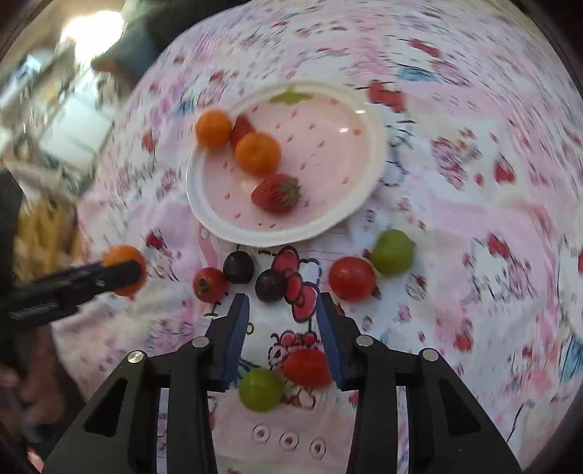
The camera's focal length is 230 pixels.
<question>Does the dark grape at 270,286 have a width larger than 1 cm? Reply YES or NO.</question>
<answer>YES</answer>
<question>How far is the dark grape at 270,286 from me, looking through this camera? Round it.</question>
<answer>about 17 cm</answer>
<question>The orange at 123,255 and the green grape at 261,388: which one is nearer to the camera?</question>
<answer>the green grape</answer>
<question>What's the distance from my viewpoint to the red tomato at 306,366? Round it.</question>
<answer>about 13 cm</answer>
